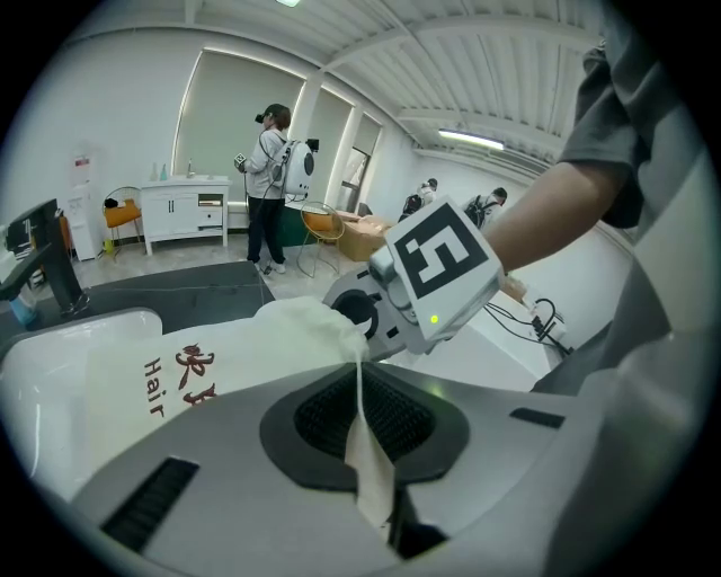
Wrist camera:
Looking at this photo, what's the depth of pixel (234, 285), in feet? Digits only. 0.9
Looking at this photo, what's the depth of pixel (344, 135), in feet? Digits only. 8.4
Looking at this photo, what's the depth of pixel (401, 240), in feet? Digits only. 0.4
Looking at this photo, what's the depth of pixel (337, 255), in feet? Digits only. 8.5
Looking at this photo, what's the depth of pixel (272, 231), in feet? Digits only. 5.2
Looking at this photo, what's the depth of pixel (480, 325), in feet? Digits only. 2.7
What's the distance to pixel (284, 224) from the camera position, in feet? Digits only. 6.8
Now find how far pixel (401, 240) is from pixel (284, 224). Use feet. Digits only. 7.6
